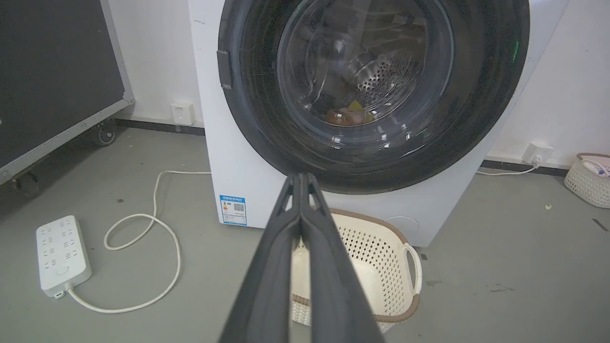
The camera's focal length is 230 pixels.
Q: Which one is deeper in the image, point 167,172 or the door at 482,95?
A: Point 167,172
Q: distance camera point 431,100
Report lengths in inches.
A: About 17.1 in
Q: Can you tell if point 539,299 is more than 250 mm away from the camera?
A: Yes
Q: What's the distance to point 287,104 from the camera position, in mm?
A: About 479 mm
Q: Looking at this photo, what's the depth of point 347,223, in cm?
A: About 60.1 cm
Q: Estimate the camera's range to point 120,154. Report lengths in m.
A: About 1.000 m
